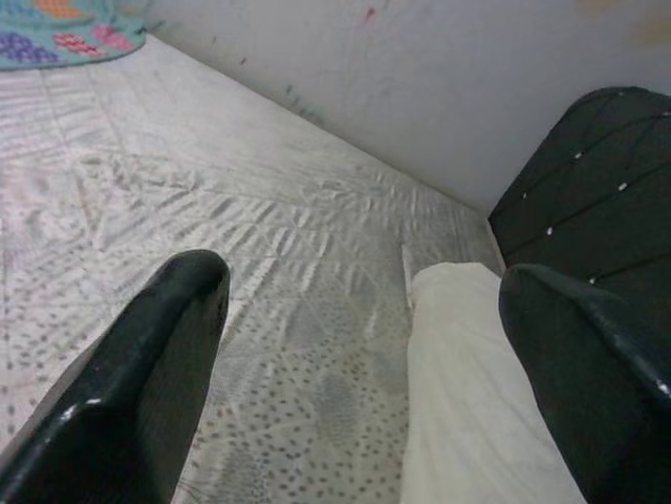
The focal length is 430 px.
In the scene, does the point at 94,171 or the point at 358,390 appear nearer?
the point at 358,390

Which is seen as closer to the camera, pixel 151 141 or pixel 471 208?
pixel 151 141

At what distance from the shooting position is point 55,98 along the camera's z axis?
82.9 centimetres

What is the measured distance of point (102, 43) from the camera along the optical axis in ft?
3.75

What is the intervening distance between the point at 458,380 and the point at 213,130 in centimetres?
83.3

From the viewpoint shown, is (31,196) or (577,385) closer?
(577,385)

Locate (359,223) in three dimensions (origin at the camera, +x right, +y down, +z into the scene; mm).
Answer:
(40, -65, 1016)

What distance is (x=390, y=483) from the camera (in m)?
0.51

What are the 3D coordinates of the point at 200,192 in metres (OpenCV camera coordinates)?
(-0.265, -0.108, 0.800)

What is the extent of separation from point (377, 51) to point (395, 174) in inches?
15.45

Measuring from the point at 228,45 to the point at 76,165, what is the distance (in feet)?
3.02

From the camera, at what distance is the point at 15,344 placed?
42.3 centimetres

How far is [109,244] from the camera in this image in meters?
0.59

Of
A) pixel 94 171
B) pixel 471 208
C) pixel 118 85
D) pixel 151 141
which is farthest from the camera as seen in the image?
pixel 471 208

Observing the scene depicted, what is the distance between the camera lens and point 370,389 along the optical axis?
61.3cm

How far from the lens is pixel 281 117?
1.37m

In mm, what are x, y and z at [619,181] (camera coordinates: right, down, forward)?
(595, -149, 921)

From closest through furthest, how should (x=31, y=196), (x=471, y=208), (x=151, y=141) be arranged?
(x=31, y=196) < (x=151, y=141) < (x=471, y=208)

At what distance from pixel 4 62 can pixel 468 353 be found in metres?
1.02

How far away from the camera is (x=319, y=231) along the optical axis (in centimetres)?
89.6

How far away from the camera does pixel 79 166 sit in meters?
0.69

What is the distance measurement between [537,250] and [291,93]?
3.066 ft

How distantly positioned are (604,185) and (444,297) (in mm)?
542
